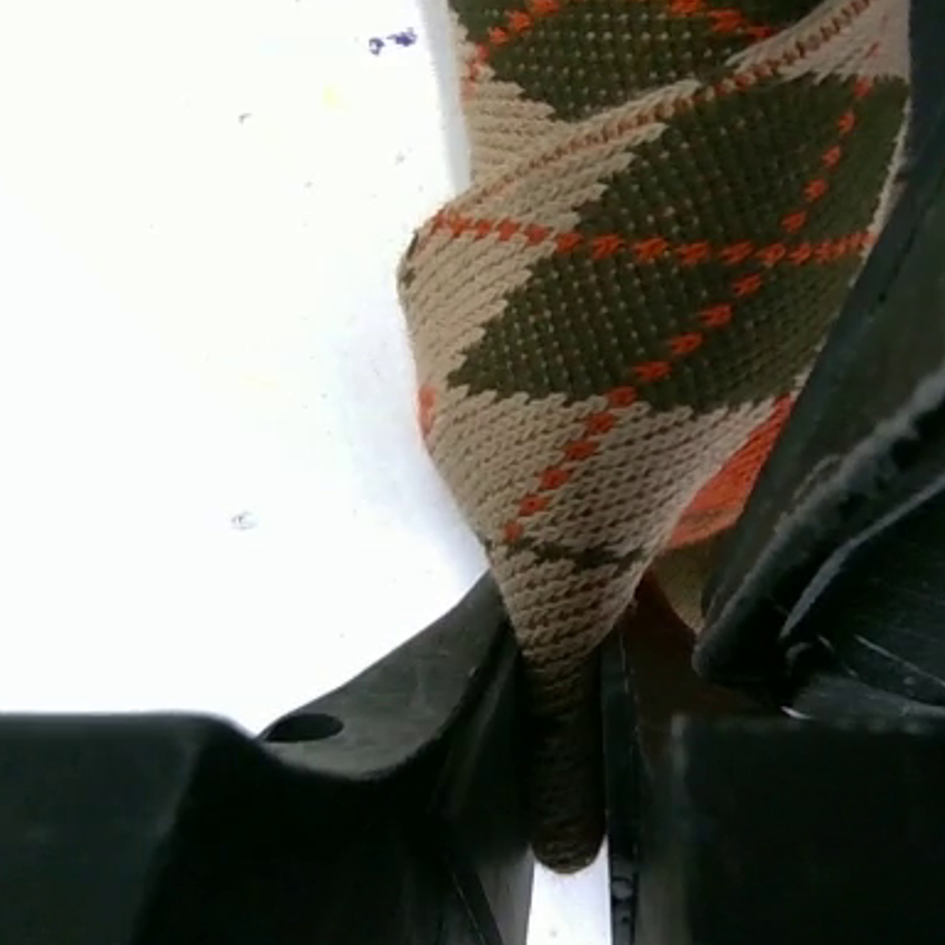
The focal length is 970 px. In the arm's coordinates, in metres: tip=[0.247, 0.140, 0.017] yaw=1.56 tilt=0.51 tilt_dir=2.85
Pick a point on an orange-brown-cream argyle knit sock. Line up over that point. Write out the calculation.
Orange-brown-cream argyle knit sock: at (682, 11)
Spot straight below the gripper: (578, 545)
Offset right in the picture ≈ 0.006 m
Offset up in the picture ≈ 0.075 m
Picture right, in the arm's axes = (cos(yaw), sin(yaw)) = (cos(1.56), sin(1.56)) = (0.011, 1.000)
Picture up, in the arm's axes = (-sin(yaw), cos(yaw)) = (-1.000, 0.011)
Move = offset right × picture right + offset up × picture up = 0.006 × (0.011, 1.000) + 0.075 × (-1.000, 0.011) = (-0.075, 0.007) m
Target = tip + move = (0.247, 0.140) + (-0.075, 0.007) = (0.172, 0.147) m
Length of the move = √((-0.075)² + 0.007²) = 0.075 m
Lined up to begin with (within 0.02 m)? 0.075 ≥ 0.02, so no
